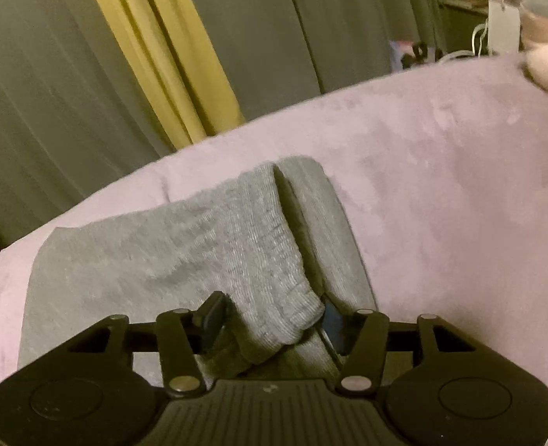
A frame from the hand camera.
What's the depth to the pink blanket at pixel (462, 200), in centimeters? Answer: 24.0 centimeters
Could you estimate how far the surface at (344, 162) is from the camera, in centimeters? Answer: 32.9 centimeters
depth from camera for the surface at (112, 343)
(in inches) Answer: 2.7 inches
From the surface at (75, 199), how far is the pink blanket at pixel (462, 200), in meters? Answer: 1.432 meters
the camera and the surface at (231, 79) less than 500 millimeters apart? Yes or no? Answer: No
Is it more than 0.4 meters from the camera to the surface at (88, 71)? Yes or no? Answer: Yes
